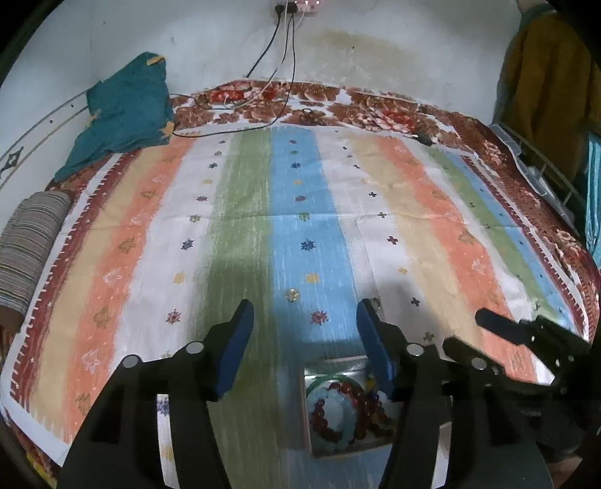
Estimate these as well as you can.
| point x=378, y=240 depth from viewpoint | 366 mm. |
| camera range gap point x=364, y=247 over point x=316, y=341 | 95 mm. |
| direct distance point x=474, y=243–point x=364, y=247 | 270 mm. |
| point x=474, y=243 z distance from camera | 394 mm. |
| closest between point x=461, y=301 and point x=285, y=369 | Point x=285, y=369. |
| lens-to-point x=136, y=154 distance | 504 mm. |
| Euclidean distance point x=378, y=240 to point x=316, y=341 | 195 mm. |
